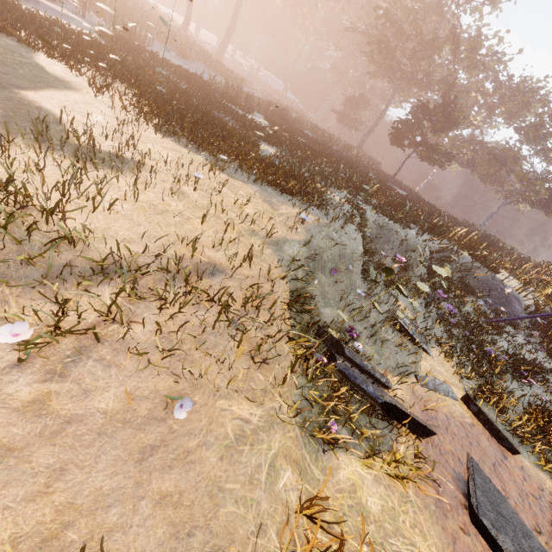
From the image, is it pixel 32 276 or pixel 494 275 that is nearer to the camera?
pixel 32 276

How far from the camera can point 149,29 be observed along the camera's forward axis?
93.7ft

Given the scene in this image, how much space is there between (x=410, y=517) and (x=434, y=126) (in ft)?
103

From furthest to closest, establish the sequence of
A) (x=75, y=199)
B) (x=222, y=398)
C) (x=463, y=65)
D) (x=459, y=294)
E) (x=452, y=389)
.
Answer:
(x=463, y=65)
(x=459, y=294)
(x=452, y=389)
(x=75, y=199)
(x=222, y=398)

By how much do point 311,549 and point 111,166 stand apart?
591 cm

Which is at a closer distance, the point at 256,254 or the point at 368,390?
the point at 368,390

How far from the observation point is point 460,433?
16.5ft

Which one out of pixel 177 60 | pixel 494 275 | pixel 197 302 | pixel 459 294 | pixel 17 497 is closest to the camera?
pixel 17 497

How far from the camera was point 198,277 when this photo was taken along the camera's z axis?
11.9ft

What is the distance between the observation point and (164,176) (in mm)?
5480

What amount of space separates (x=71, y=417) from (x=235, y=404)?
1503 millimetres

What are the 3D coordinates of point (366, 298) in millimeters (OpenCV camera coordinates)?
(2477, 628, 7586)

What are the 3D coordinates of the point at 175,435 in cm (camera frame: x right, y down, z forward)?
(-96, 153, 264)

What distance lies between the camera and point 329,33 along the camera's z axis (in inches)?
2170

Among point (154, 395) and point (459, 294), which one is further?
point (459, 294)

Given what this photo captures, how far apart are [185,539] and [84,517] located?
751mm

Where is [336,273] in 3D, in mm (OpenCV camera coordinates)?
(1522, -54, 6906)

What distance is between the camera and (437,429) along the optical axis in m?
4.83

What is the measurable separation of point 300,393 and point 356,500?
53.8 inches

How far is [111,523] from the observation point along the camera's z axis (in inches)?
80.4

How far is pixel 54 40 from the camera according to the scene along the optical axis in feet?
28.8

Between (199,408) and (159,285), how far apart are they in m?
1.53

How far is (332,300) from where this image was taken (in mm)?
6656
